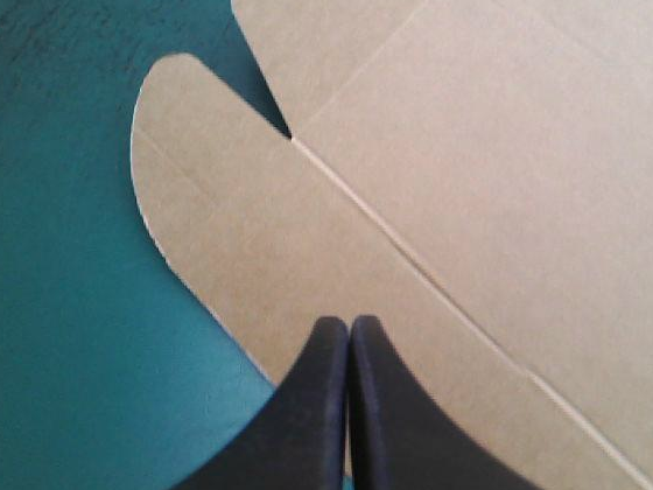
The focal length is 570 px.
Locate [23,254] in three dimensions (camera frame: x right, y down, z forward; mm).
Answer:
(-170, 5, 332)

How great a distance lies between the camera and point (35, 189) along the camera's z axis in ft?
1.13

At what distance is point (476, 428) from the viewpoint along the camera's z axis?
29.4cm

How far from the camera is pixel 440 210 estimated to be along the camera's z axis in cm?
32.9

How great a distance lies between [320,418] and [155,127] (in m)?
0.30

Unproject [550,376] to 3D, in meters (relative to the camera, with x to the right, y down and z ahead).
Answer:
(0.115, 0.067, 0.300)

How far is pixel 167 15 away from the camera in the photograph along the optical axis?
380 millimetres

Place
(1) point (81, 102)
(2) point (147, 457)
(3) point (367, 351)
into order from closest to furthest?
(3) point (367, 351) < (2) point (147, 457) < (1) point (81, 102)

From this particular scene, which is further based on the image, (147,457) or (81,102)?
(81,102)

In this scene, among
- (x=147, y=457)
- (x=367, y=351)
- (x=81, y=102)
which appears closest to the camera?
(x=367, y=351)

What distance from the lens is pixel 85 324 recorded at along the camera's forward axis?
0.32 metres

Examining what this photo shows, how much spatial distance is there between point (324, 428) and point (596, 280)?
275 mm

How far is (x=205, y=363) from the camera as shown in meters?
0.31

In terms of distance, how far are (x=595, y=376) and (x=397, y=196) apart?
139 millimetres

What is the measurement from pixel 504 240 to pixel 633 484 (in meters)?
0.13

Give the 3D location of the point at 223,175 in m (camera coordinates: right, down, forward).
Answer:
(-0.061, -0.041, 0.341)

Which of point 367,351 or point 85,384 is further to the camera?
point 85,384

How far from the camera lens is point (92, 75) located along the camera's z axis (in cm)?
36.7

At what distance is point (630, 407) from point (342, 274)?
15.9 centimetres

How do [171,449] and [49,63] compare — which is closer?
[171,449]

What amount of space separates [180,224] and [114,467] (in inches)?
5.03

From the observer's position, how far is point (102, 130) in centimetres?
35.4

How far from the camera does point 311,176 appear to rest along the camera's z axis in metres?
0.34
